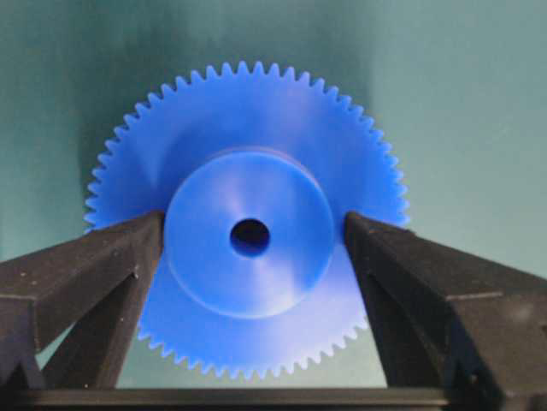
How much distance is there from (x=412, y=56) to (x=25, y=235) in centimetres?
13.8

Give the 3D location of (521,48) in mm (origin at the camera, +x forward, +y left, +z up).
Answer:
(173, -83, 49)

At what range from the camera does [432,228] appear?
183mm

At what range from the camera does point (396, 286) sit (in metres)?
0.12

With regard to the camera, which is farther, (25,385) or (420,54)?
(420,54)

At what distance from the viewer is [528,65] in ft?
0.57

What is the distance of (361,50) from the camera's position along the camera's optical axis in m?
0.17

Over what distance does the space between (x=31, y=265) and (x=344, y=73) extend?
110 mm

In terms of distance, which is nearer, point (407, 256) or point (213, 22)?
point (407, 256)

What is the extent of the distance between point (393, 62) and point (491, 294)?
0.322 ft

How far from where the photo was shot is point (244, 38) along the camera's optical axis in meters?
0.17

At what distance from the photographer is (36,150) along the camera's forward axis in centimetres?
17.4

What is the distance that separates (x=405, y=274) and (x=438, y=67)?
0.289ft

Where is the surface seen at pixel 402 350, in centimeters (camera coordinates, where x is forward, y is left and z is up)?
(12.8, -3.3, -3.5)

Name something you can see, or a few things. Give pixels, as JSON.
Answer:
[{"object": "small gear", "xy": [247, 223]}]

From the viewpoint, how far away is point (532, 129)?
0.18 m

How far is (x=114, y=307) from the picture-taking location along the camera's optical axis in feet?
0.46
